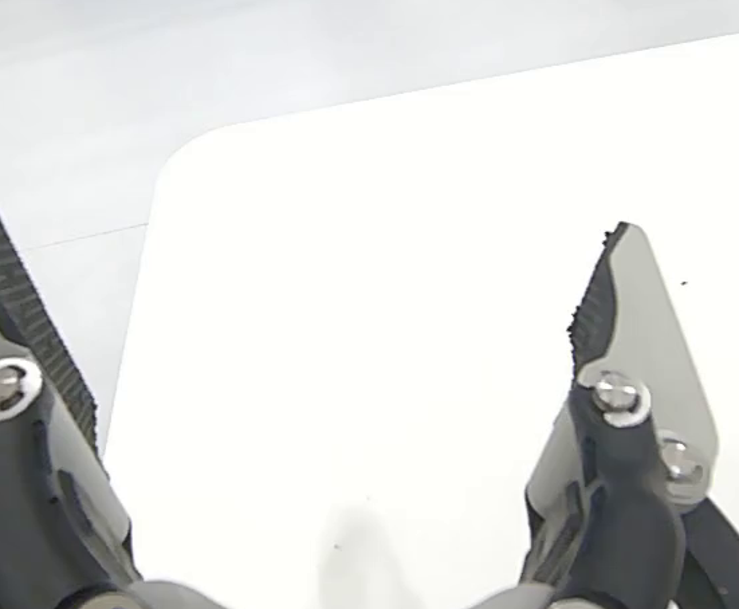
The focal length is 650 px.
Given the spot at pixel (177, 530) and the spot at pixel (263, 264), return the one closer to the camera.
[A] the spot at pixel (177, 530)
[B] the spot at pixel (263, 264)
[A]
Which is the more faraway one, the spot at pixel (297, 496) or the spot at pixel (738, 148)?
[A] the spot at pixel (297, 496)
[B] the spot at pixel (738, 148)
[B]
Is the spot at pixel (12, 207) more in the foreground than the spot at pixel (423, 142)?
[A] Yes
[B] No
[B]
The spot at pixel (40, 61) — depth?
[A] 285 cm
[B] 186 cm
[B]
What's the as-the-crow-flies distance from the spot at pixel (40, 61) to the spot at pixel (177, 530)?
[A] 118 cm
[B] 203 cm
[B]
Now find how far the spot at pixel (423, 142) is from the spot at pixel (297, 496).
[A] 23 cm
[B] 61 cm
[C] 37 cm
[A]
